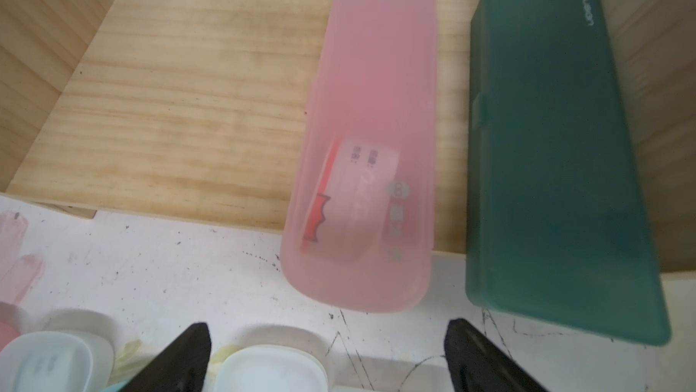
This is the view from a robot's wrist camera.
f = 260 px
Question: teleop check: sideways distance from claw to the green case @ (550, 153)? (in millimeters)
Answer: 113 millimeters right

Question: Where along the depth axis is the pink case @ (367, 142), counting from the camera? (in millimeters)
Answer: approx. 144 millimeters

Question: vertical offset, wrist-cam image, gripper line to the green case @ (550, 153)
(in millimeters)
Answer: 44 millimeters up

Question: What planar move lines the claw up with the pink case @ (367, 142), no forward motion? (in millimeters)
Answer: 23 millimeters right, 45 millimeters up

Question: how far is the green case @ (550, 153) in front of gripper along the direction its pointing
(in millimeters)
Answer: approx. 62 millimeters

